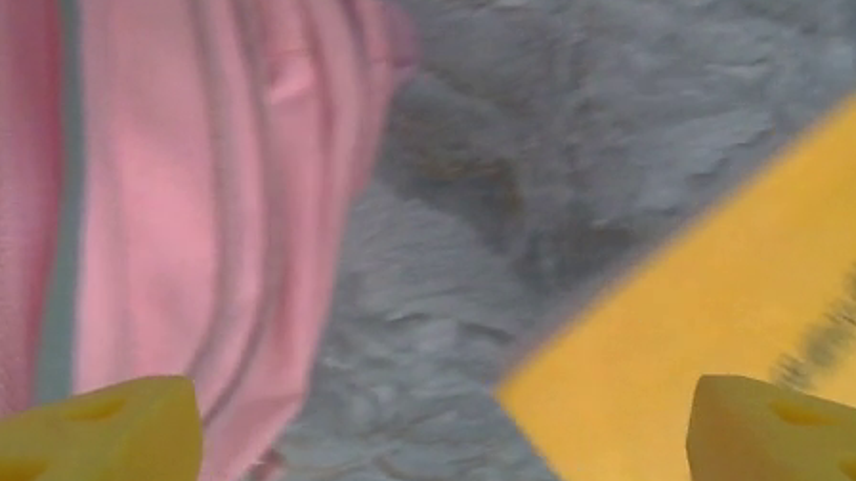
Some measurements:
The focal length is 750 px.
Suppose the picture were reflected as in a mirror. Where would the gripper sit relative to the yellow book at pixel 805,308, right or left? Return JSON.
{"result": "right"}

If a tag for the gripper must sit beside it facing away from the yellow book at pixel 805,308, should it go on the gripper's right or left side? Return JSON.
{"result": "left"}

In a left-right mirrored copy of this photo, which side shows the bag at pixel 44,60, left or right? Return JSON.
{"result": "right"}

